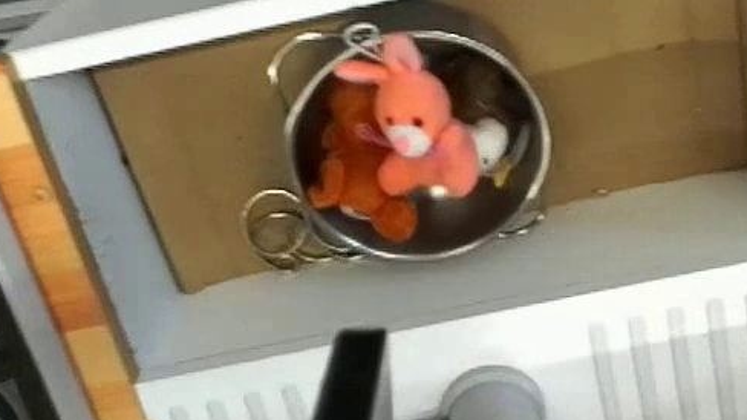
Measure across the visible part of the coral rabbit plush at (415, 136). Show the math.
Physical size ≈ 6.9 cm
Edge pixels: (381, 48), (437, 189)
Size in pixels = √((437 − 381)² + (189 − 48)²) = 152 px
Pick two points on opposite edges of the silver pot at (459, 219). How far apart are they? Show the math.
Physical size ≈ 12.3 cm
Edge pixels: (285, 138), (546, 124)
Size in pixels = √((546 − 285)² + (138 − 124)²) = 261 px
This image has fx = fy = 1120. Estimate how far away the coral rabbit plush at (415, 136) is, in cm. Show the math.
Distance from the camera = focal length × physical size ÷ size in pixels = 1120 × 6.9 ÷ 152 = 50.8 cm
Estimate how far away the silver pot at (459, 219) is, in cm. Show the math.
Distance from the camera = focal length × physical size ÷ size in pixels = 1120 × 12.3 ÷ 261 = 52.8 cm
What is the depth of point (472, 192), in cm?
56.8
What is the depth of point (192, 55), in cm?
54.1
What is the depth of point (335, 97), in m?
0.529
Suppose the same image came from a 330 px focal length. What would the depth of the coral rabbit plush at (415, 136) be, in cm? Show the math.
Distance from the camera = focal length × physical size ÷ size in pixels = 330 × 6.9 ÷ 152 = 15.0 cm
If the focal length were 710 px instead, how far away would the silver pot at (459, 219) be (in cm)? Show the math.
Distance from the camera = focal length × physical size ÷ size in pixels = 710 × 12.3 ÷ 261 = 33.5 cm
